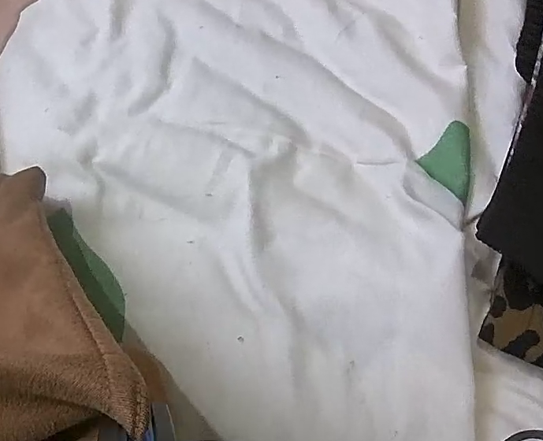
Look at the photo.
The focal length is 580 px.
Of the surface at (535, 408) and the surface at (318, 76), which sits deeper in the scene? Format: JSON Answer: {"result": "surface at (318, 76)"}
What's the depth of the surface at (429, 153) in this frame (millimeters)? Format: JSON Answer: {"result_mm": 276}
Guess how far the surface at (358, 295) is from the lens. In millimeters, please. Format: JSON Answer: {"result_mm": 257}
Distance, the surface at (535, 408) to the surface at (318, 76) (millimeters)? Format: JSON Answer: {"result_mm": 192}
